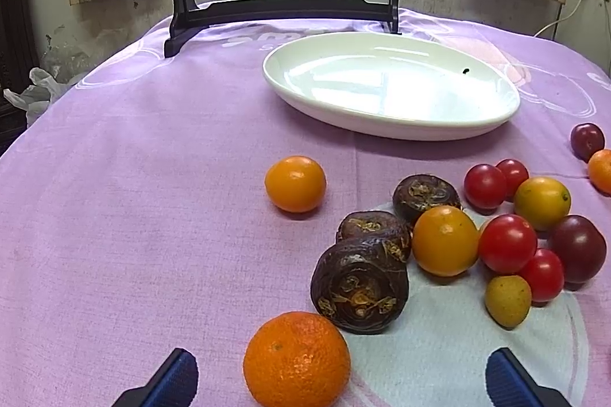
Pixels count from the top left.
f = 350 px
Q1. Once the picture is given a quarter turn to the right, is the plum located at (579, 248) positioned lower or higher than the big tangerine located at (296, 364)?
A1. Lower.

Q2. Which side of the plum located at (579, 248), left or right as the camera sees it, would you poke so that it slides farther from the big tangerine located at (296, 364)?
A2. Left.

Q3. Calling sorted(objects, key=lambda o: o.y) on pixel coordinates with y pointing down, which is last, the plum located at (579, 248) or the big tangerine located at (296, 364)?
A3. The big tangerine.

